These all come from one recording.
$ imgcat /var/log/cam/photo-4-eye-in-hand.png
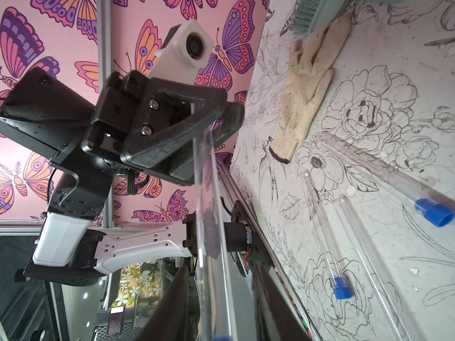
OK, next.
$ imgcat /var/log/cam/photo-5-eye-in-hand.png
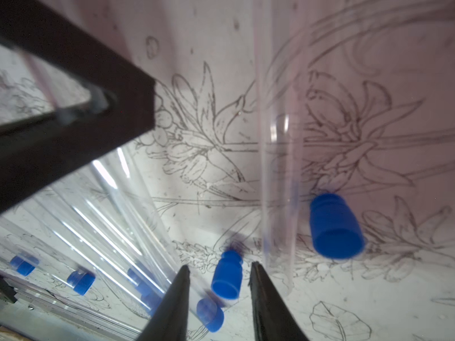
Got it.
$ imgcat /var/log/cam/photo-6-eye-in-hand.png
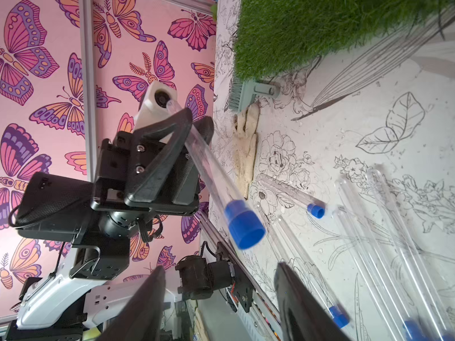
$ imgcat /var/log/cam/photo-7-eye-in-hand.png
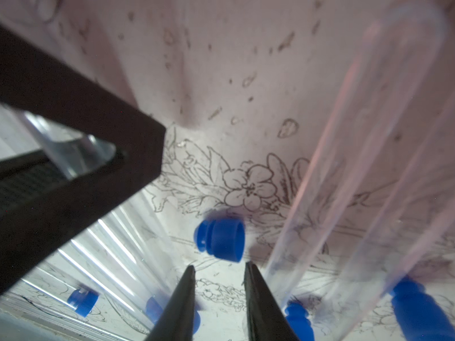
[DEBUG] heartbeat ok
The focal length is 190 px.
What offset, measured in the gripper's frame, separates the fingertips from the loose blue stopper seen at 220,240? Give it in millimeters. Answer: 1 millimeter to the left; 26 millimeters up; 3 millimeters back
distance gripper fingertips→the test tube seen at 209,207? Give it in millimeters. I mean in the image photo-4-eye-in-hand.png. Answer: 32 millimeters
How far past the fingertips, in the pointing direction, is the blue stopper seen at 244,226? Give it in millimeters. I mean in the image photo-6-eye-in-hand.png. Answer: 5 millimeters
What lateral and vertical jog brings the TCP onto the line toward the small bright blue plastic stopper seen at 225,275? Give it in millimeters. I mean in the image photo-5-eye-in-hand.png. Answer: 2 millimeters to the right; 0 millimeters up
